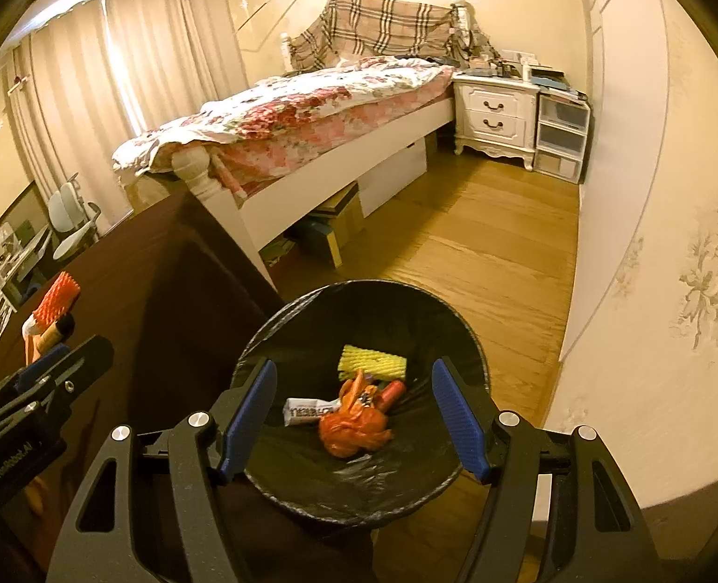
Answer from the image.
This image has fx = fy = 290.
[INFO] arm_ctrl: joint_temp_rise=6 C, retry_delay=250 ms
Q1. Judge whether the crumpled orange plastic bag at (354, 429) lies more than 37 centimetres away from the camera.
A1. no

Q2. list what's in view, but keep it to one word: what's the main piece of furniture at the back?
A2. Bed

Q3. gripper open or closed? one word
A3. Open

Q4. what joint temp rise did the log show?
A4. The log shows a joint temp rise of 6 C.

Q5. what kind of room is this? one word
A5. Bedroom

